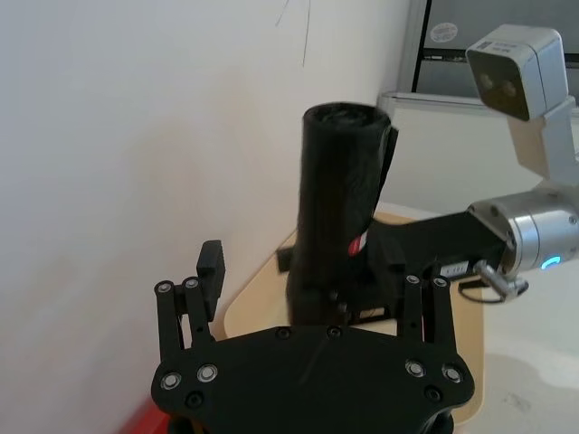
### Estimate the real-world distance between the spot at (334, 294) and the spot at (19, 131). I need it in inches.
About 6.7in

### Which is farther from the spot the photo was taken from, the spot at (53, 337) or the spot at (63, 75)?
The spot at (53, 337)

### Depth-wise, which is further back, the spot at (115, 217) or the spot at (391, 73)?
The spot at (391, 73)

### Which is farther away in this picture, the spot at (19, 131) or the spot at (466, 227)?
The spot at (466, 227)

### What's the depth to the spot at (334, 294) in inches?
About 7.4in

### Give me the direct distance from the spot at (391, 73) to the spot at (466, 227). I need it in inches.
About 30.8in

